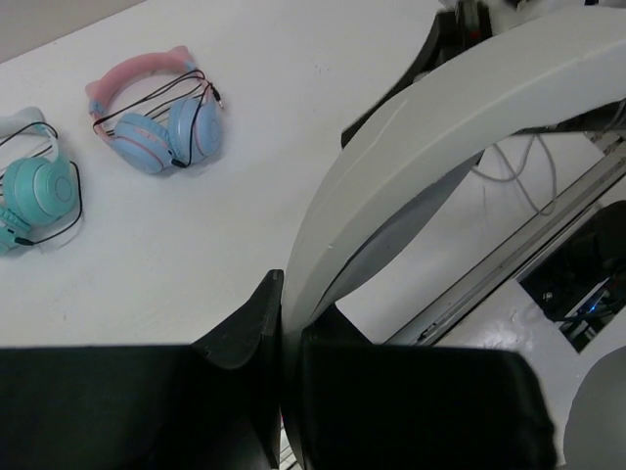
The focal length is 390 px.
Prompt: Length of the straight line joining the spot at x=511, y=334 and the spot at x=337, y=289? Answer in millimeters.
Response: 509mm

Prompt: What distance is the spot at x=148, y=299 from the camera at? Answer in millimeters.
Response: 500mm

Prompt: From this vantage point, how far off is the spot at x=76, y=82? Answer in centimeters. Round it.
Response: 60cm

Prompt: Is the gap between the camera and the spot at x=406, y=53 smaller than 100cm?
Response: yes

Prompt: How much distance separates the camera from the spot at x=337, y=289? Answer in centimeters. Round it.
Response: 9cm

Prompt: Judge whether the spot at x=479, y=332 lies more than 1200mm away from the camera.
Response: no

